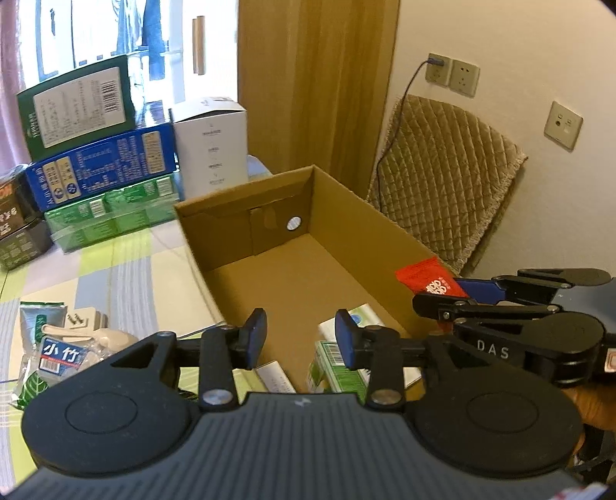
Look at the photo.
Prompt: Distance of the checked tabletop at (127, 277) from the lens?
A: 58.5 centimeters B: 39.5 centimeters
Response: B: 39.5 centimeters

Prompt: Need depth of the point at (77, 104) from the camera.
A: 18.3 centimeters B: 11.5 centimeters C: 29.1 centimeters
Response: C: 29.1 centimeters

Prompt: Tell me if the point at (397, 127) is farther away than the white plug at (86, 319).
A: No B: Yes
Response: B: Yes

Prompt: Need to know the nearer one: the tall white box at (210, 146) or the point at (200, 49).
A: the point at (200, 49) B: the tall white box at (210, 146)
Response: B: the tall white box at (210, 146)

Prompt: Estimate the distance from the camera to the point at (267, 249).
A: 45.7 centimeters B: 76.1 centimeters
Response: A: 45.7 centimeters

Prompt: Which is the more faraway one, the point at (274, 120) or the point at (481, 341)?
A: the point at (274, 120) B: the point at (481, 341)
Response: A: the point at (274, 120)

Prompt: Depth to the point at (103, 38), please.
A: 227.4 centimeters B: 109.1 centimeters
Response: B: 109.1 centimeters

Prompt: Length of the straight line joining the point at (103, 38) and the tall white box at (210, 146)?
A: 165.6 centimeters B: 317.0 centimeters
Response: A: 165.6 centimeters

